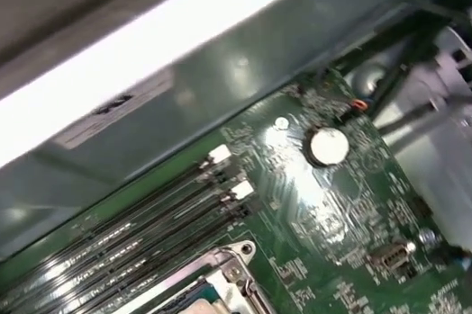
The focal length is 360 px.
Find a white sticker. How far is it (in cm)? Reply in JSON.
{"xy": [157, 85], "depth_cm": 8.2}
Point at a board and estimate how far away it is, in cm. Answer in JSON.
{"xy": [317, 227], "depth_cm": 19.2}
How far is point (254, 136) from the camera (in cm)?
19.2
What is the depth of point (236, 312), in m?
0.184
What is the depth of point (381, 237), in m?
0.193
